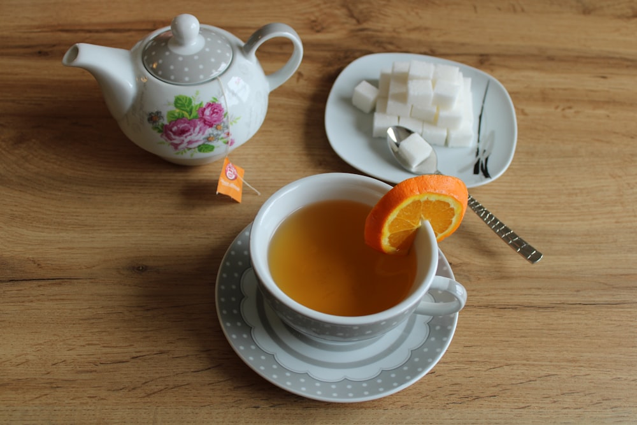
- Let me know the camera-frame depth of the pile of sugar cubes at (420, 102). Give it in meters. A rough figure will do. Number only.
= 0.70
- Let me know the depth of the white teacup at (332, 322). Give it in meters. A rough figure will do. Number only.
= 0.53
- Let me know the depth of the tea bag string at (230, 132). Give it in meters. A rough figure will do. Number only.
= 0.66
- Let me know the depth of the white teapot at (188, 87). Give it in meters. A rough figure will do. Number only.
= 0.63
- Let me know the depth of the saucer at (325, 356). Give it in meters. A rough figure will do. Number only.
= 0.57
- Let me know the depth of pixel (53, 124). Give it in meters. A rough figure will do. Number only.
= 0.70
